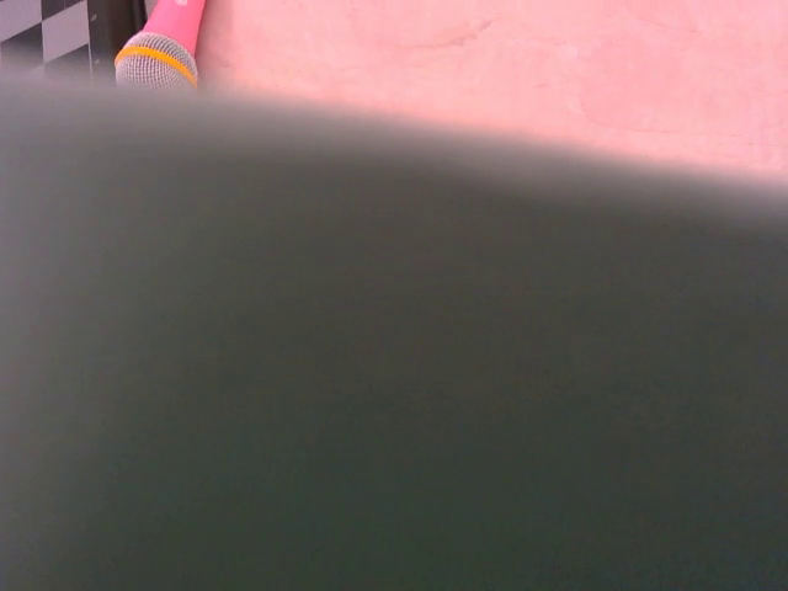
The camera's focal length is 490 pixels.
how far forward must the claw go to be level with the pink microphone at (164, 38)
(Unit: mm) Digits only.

292

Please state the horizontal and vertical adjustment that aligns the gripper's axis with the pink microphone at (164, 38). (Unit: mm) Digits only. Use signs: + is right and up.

-151, 86

